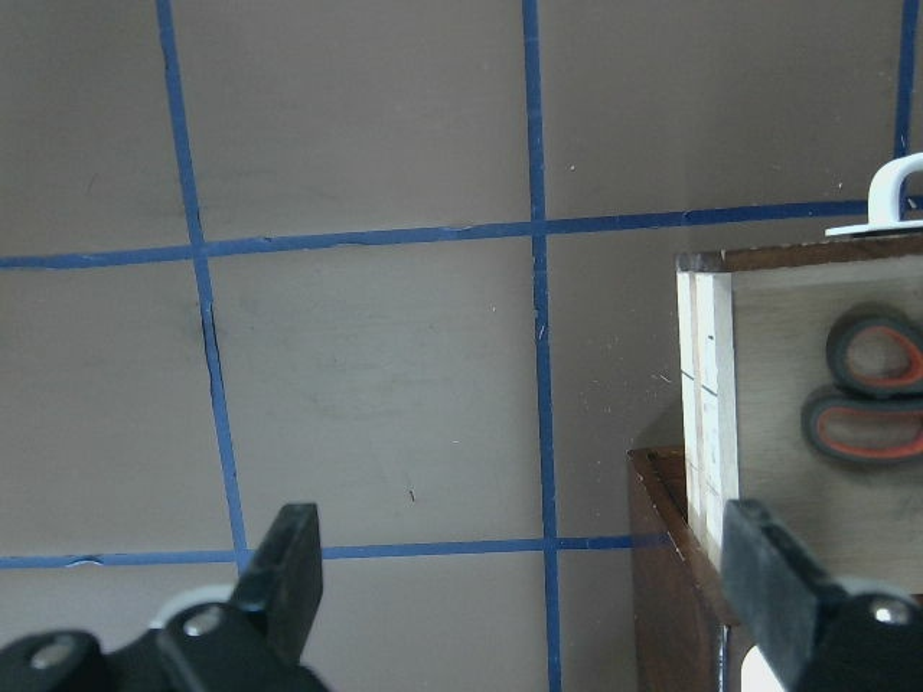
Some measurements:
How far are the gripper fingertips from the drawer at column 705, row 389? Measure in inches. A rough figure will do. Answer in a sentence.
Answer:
The drawer at column 705, row 389 is 7 in away.
